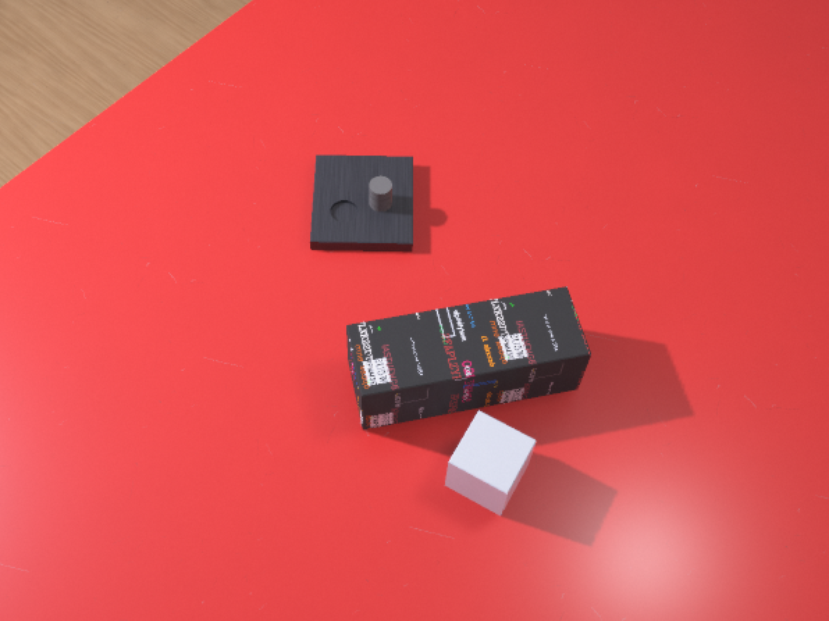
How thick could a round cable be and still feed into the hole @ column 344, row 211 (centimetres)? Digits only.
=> 2
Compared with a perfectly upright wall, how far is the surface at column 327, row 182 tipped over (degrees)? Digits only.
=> 90
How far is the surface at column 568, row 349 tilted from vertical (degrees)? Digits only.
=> 89
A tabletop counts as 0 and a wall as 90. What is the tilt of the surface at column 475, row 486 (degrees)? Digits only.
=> 90
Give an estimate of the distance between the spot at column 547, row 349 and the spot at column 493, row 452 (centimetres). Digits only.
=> 8
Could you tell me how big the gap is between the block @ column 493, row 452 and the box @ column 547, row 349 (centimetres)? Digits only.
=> 2
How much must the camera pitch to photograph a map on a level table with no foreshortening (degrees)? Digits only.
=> 31
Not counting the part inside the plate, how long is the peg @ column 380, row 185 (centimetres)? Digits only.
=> 2
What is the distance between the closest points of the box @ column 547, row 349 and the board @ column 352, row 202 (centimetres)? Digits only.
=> 8
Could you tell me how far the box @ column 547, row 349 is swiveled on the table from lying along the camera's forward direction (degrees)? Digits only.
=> 74
